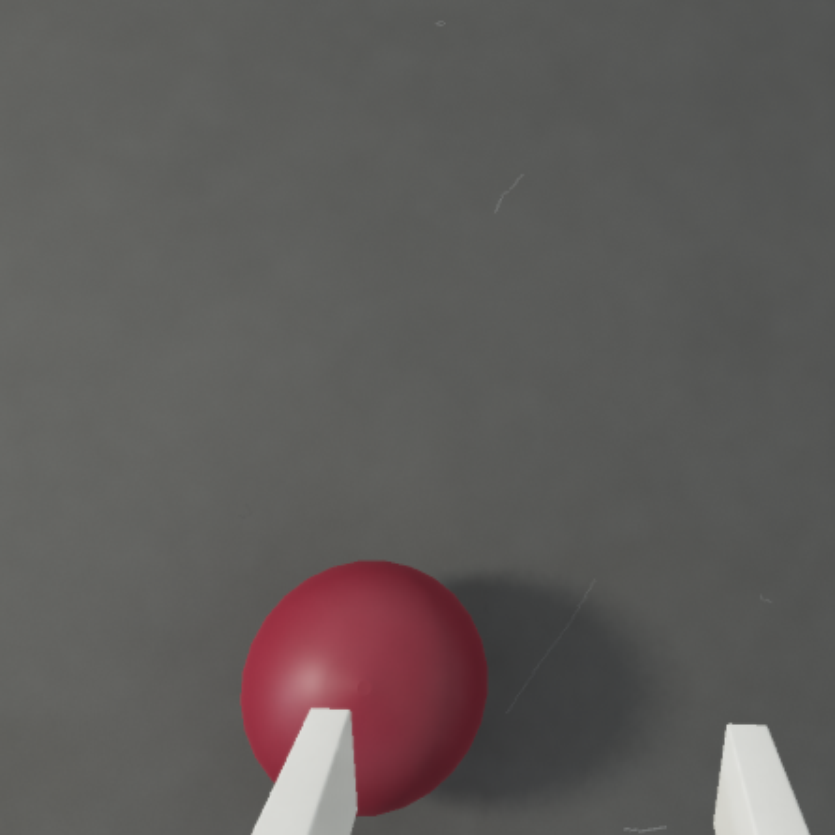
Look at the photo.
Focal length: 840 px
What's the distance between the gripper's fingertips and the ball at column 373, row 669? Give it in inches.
Approx. 2.8 inches.
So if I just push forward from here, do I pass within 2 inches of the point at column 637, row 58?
No.
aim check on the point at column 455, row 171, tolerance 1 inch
No.
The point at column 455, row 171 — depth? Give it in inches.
Approx. 10.9 inches.
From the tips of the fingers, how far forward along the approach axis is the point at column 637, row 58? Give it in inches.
Approx. 9.4 inches.
